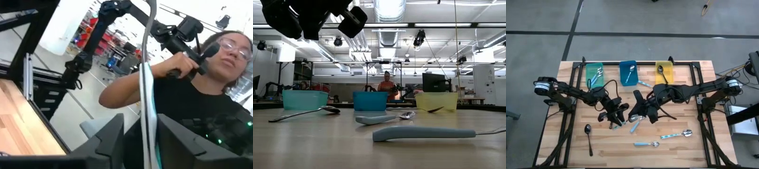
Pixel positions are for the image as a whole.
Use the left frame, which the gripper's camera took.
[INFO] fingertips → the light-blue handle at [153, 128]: 0.013 meters
